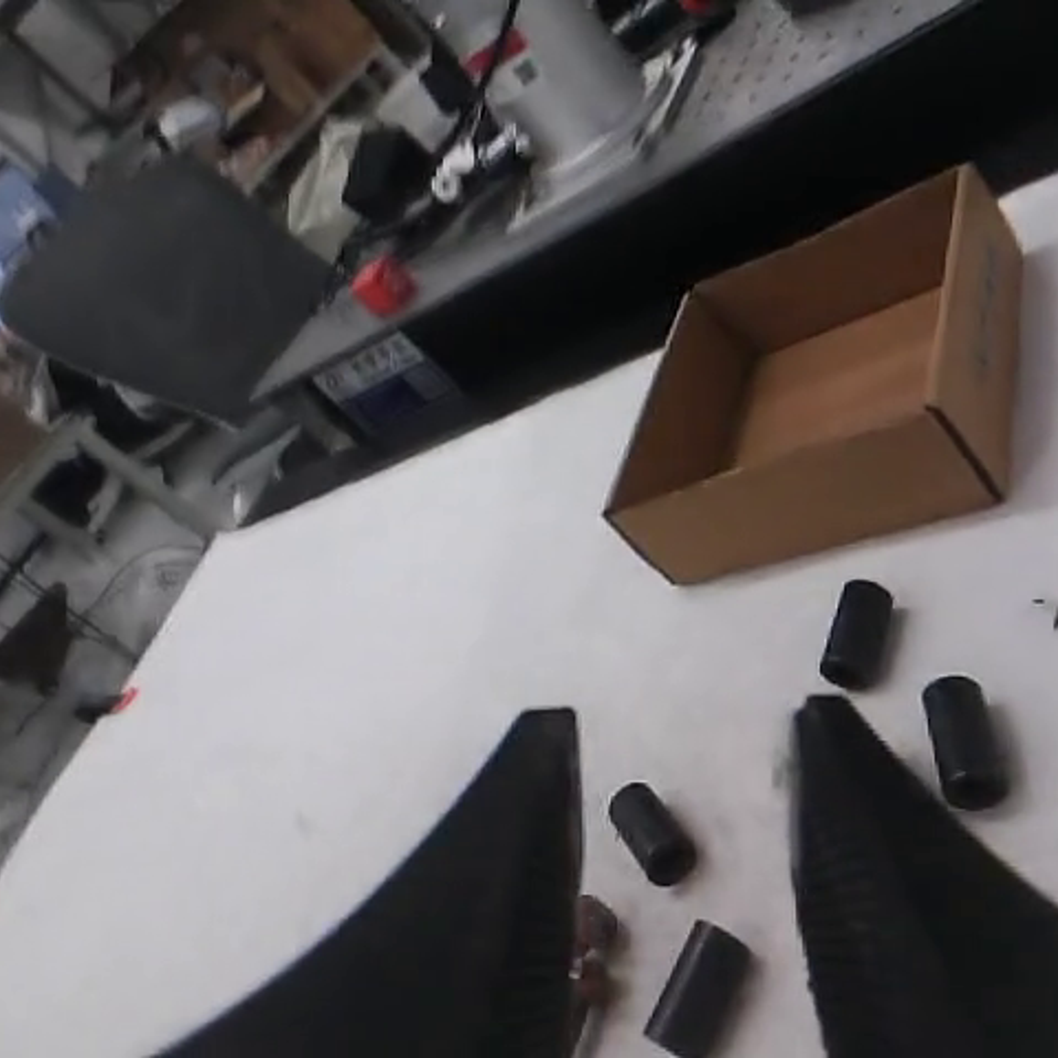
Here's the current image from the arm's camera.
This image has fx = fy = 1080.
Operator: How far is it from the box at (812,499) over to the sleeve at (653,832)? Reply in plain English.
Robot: Around 12.9 centimeters, point to point.
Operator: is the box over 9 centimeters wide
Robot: Yep.
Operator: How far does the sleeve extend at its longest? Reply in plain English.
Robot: It measures roughly 3.5 centimeters.
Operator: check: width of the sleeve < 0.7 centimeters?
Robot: Nope.
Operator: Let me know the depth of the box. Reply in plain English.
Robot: Roughly 39.2 centimeters.
